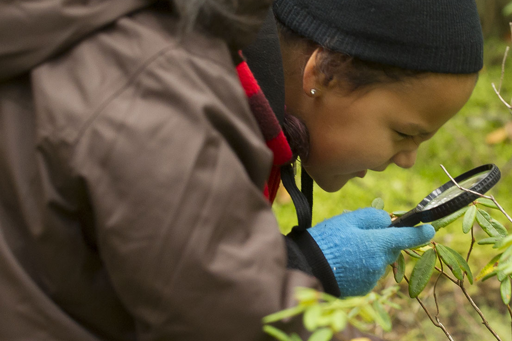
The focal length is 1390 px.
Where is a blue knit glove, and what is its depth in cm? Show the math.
Location: (365, 246)
Edges: (323, 254), (434, 229)
Size in the image = √((434 − 323)² + (254 − 229)²) = 114 px
True size ≈ 10.3 cm
Distance from the camera = focal length × true size ÷ size in the image = 1390 × 10.3 ÷ 114 = 125.6 cm
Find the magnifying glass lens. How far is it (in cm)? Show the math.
Location: (457, 189)
Edges: (424, 207), (489, 171)
Size in the image = √((489 − 424)² + (207 − 171)²) = 74 px
True size ≈ 7.1 cm
Distance from the camera = focal length × true size ÷ size in the image = 1390 × 7.1 ÷ 74 = 133.4 cm
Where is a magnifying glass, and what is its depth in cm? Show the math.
Location: (451, 196)
Edges: (394, 226), (500, 170)
Size in the image = √((500 − 394)² + (226 − 170)²) = 120 px
True size ≈ 11.2 cm
Distance from the camera = focal length × true size ÷ size in the image = 1390 × 11.2 ÷ 120 = 129.7 cm
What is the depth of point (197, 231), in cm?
99.1
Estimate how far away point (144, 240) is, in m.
0.986
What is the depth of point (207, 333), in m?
0.999
